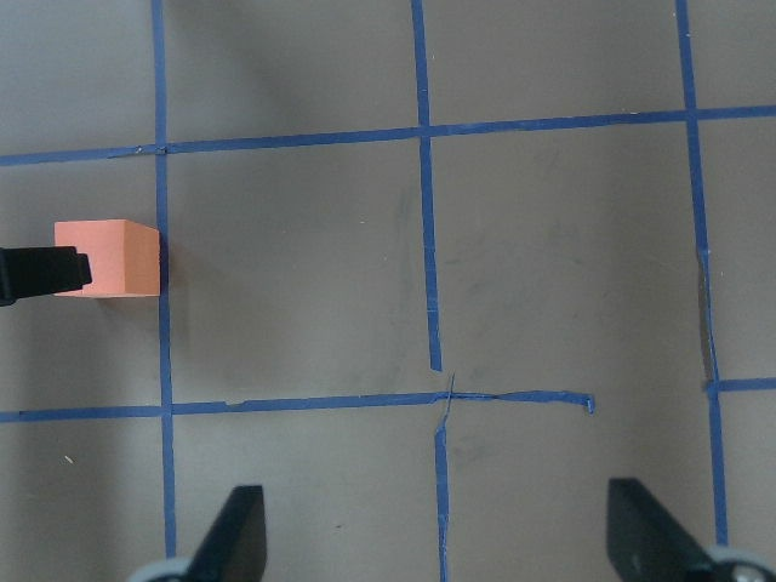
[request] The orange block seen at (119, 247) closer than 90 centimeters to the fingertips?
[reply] Yes
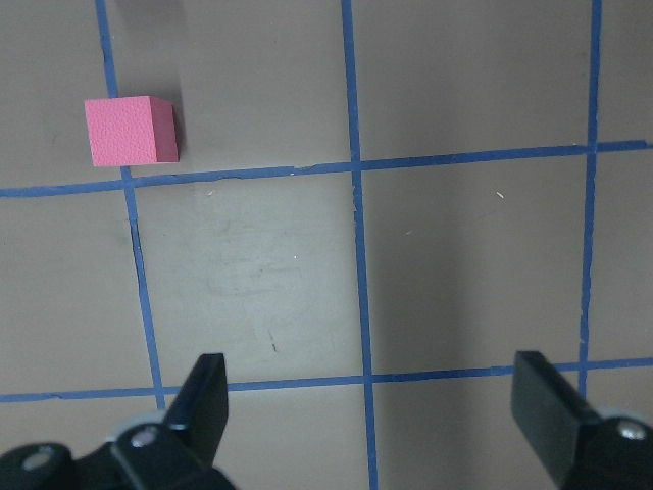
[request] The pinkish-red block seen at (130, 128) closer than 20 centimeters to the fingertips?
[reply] No
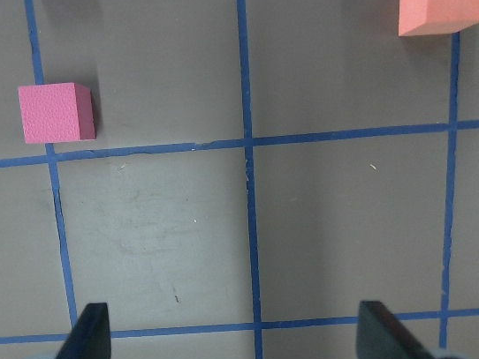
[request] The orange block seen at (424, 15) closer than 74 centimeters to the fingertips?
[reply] Yes
